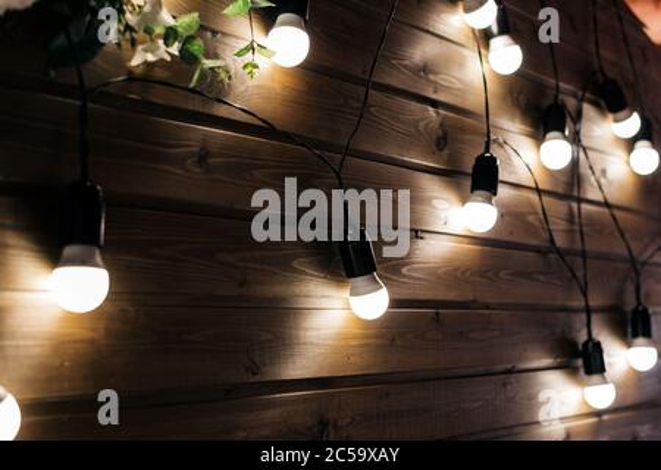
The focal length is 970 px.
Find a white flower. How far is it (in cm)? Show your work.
Location: (153, 53)
Endpoints: (131, 59), (175, 47)
Span in the image = √((175 - 131)² + (59 - 47)²) = 46 px
Physical span ≈ 4.1 cm
Depth = focal length · physical span / span in the image = 970 · 4.1 / 46 = 86.5 cm
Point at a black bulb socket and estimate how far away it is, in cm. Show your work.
Location: (82, 215)
Endpoints: (81, 244), (82, 181)
Span in the image = √((82 - 81)² + (244 - 181)²) = 63 px
Physical span ≈ 5.0 cm
Depth = focal length · physical span / span in the image = 970 · 5.0 / 63 = 77.0 cm
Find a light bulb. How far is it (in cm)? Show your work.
Location: (80, 279)
Endpoints: (77, 312), (82, 246)
Span in the image = √((82 - 77)² + (312 - 246)²) = 66 px
Physical span ≈ 5.2 cm
Depth = focal length · physical span / span in the image = 970 · 5.2 / 66 = 76.4 cm
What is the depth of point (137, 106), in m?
0.873
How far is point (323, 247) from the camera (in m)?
0.972
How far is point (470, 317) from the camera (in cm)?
109.8
